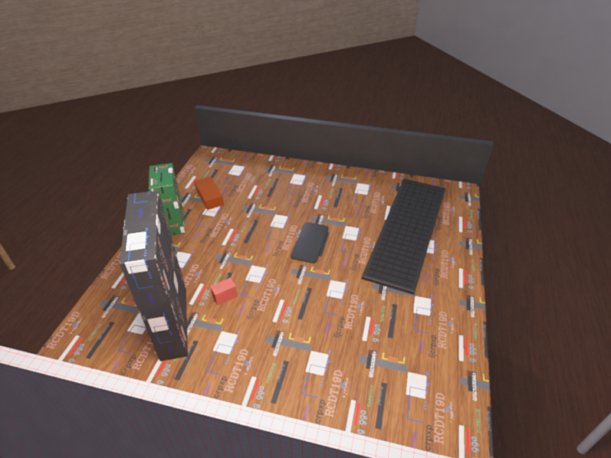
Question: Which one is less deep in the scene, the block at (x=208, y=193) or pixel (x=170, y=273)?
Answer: Pixel (x=170, y=273)

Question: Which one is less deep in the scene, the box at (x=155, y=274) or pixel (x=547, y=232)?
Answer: The box at (x=155, y=274)

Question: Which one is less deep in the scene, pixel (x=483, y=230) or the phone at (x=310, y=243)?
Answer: The phone at (x=310, y=243)

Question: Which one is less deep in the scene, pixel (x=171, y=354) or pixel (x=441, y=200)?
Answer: Pixel (x=171, y=354)

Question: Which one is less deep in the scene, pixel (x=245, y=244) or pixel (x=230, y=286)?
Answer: Pixel (x=230, y=286)

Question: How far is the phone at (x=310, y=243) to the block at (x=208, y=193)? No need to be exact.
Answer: 34 centimetres

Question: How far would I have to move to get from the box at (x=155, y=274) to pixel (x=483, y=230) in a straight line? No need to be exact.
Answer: 197 centimetres

